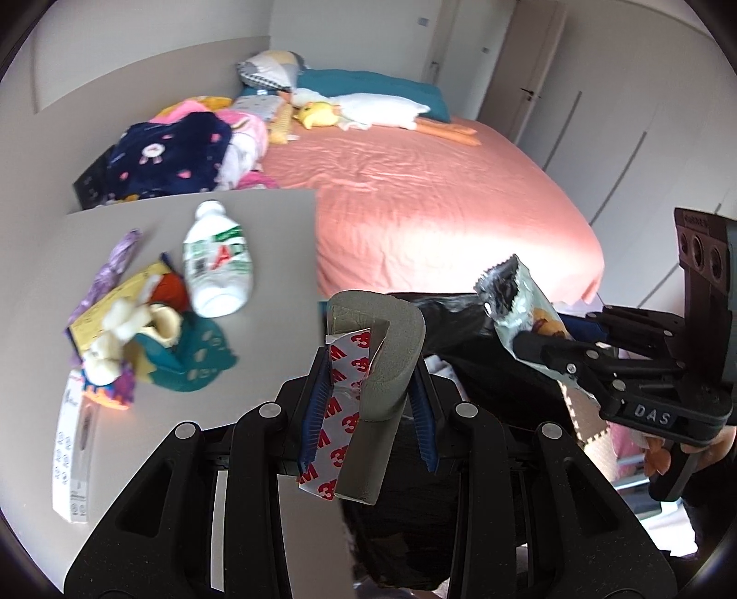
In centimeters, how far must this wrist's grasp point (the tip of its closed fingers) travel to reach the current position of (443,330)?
34.0

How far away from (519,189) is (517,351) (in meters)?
1.341

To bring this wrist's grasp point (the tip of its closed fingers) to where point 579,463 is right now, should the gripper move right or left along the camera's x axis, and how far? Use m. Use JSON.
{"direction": "right", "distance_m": 0.056}

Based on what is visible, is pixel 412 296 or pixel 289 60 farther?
pixel 289 60

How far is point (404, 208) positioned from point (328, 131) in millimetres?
672

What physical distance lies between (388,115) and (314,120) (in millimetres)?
415

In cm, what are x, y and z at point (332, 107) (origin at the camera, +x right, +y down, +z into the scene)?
(-18.9, -93.7, 120.8)

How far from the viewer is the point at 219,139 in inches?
17.25

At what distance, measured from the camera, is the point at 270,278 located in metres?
0.276

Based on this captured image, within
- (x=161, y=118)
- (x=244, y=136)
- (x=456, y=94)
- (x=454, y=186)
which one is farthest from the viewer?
(x=456, y=94)

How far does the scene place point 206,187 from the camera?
0.451m

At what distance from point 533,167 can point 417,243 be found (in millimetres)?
1231

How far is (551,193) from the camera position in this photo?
1.258 metres

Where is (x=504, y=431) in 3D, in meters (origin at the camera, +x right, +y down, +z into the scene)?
(0.041, 0.042, 0.072)

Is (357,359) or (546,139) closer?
(357,359)

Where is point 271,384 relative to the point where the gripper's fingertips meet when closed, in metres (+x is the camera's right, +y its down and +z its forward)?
(-0.079, 0.038, 0.081)

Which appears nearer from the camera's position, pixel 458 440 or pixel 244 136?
pixel 458 440

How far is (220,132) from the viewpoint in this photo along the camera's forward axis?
0.436 metres

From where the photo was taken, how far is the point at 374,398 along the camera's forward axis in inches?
4.01

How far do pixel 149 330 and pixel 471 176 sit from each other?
1.305m

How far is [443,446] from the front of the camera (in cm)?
6.8

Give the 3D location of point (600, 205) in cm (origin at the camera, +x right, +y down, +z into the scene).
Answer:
(172.2, -65.2, 152.0)

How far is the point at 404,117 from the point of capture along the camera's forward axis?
1.348 metres

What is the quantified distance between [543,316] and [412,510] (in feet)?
1.389

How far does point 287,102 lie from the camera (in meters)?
1.292

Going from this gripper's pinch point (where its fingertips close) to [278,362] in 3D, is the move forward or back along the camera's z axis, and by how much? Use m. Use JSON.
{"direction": "forward", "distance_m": 0.094}

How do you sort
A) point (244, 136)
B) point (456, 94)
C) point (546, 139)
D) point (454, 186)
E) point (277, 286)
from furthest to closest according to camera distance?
point (456, 94) > point (546, 139) > point (454, 186) > point (244, 136) > point (277, 286)
